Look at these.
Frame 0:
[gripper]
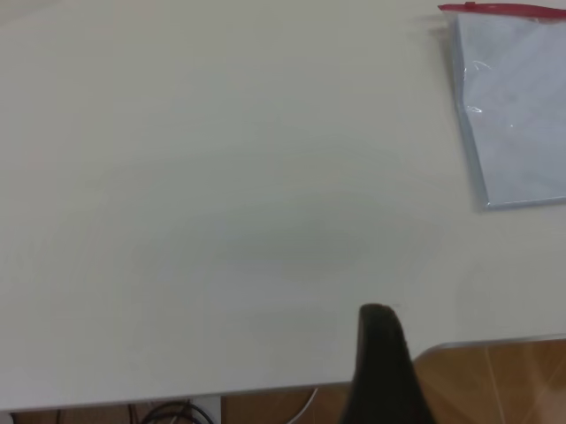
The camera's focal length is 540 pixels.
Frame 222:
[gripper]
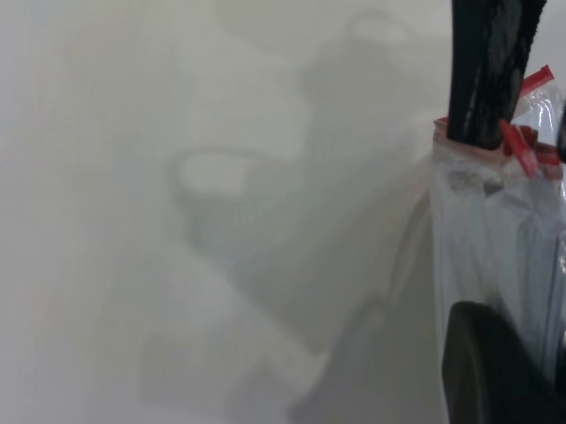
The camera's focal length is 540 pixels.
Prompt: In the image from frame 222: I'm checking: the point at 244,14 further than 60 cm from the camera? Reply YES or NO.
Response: NO

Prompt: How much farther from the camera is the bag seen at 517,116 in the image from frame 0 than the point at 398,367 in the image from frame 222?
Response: 29.5 cm

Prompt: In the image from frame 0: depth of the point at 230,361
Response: 44.9 cm

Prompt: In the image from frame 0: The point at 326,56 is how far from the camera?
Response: 58.8 cm

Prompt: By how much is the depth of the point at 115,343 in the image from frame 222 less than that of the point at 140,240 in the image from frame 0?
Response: 25.3 cm

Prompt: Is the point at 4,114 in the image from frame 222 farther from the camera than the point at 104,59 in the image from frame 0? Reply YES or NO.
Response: NO

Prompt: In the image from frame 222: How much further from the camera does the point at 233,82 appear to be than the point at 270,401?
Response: 11.7 cm

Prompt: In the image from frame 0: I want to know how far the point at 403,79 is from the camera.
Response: 57.2 cm

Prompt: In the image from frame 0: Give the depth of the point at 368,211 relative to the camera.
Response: 50.6 cm

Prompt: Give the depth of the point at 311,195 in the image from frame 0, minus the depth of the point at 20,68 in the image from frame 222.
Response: 18.0 cm

